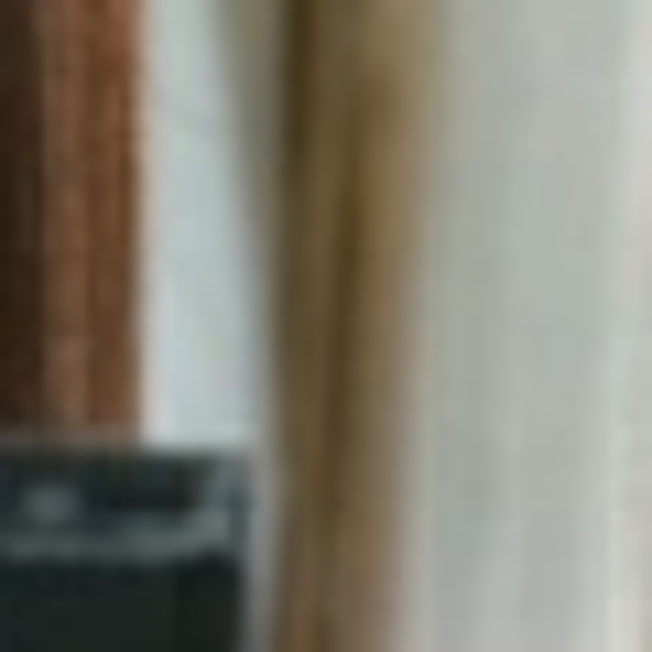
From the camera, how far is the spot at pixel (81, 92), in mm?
Around 212 mm
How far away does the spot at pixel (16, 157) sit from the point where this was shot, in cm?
Around 23.1 cm
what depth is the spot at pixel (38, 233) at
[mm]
Around 213 mm
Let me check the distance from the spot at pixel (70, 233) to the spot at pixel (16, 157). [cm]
Around 2.7 cm
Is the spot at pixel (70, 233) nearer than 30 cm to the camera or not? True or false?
True
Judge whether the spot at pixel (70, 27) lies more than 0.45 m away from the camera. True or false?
False
